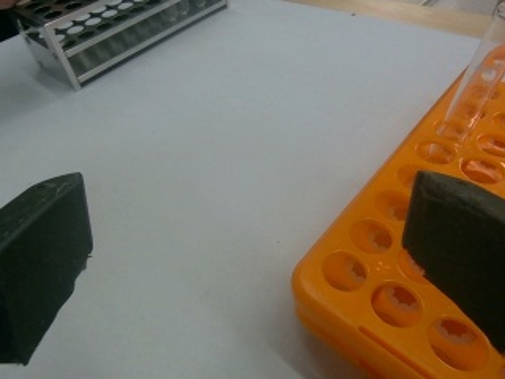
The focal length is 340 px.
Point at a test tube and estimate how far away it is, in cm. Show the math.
Pixel: (472, 90)
Edge pixels: (472, 60), (501, 76)
Size in the image = √((501 − 472)² + (76 − 60)²) = 33 px
True size ≈ 1.5 cm
Depth = focal length × true size / size in the image = 340 × 1.5 / 33 = 15.5 cm
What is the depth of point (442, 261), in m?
0.078
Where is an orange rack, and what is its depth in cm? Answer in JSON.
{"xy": [371, 307], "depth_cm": 13.5}
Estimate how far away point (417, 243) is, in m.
0.084
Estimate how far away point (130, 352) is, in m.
0.184
